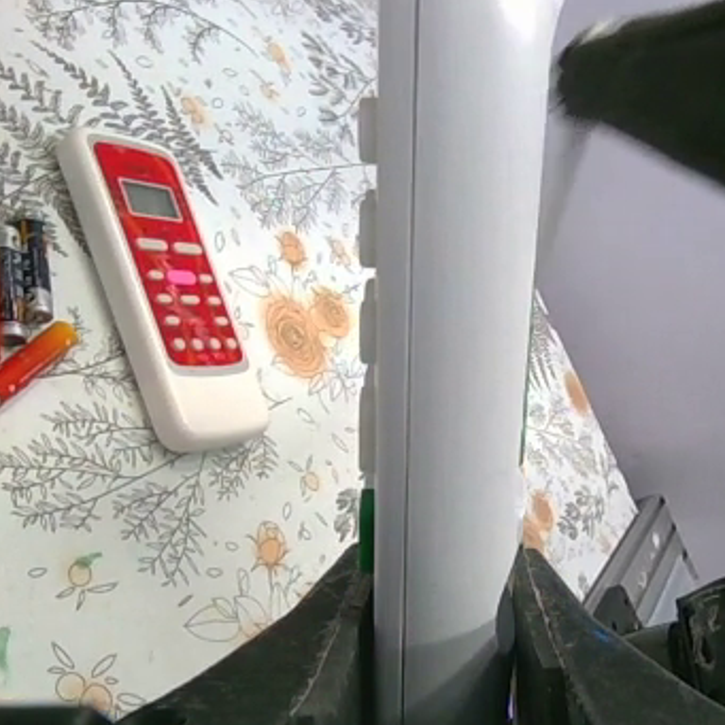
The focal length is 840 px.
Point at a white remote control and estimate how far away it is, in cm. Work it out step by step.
Pixel: (181, 339)
Opposite edges: (110, 135), (220, 446)
Span in pixels = sqrt((220 - 110)**2 + (446 - 135)**2) = 330 px
True span ~ 13.2 cm
Depth = focal length * true span / span in pixels = 840 * 13.2 / 330 = 33.6 cm
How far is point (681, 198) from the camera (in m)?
0.724
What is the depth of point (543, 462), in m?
0.619
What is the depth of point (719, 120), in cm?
17.3
